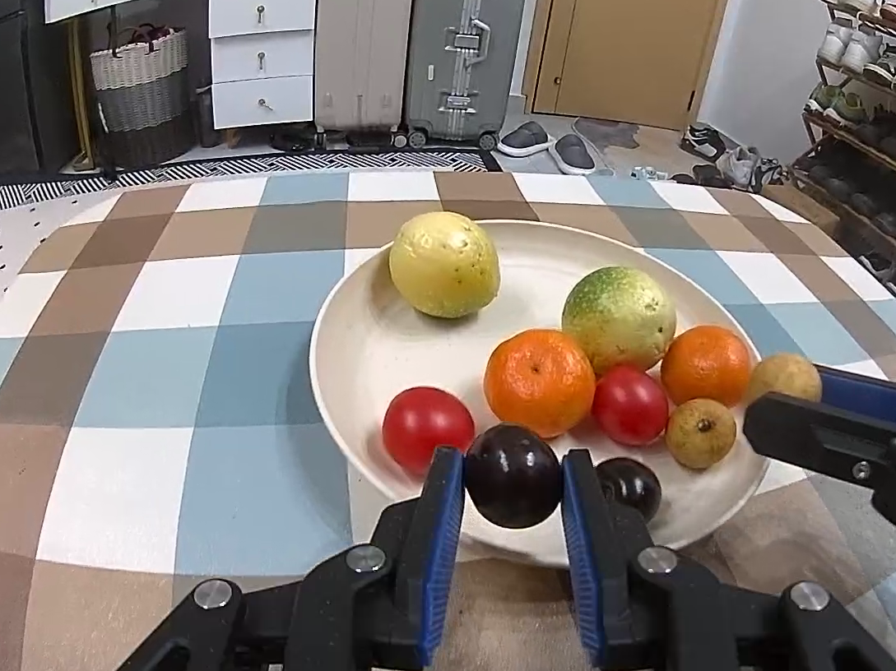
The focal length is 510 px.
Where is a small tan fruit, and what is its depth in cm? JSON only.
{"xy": [701, 426], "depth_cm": 17.9}
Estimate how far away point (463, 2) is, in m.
1.31
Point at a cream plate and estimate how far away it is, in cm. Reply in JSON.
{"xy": [372, 348], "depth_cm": 21.8}
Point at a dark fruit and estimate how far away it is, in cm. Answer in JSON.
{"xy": [514, 474], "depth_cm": 11.3}
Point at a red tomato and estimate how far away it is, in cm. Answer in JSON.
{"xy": [427, 418], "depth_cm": 16.3}
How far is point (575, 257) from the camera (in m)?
0.28
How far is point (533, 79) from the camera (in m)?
2.02
